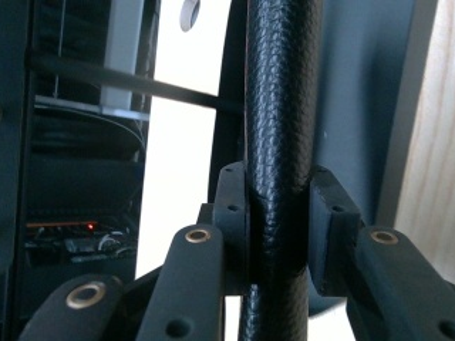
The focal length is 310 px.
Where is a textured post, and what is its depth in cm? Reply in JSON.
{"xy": [283, 24], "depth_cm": 8.7}
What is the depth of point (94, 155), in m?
1.50
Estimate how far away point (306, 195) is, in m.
0.09
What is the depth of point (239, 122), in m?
0.28
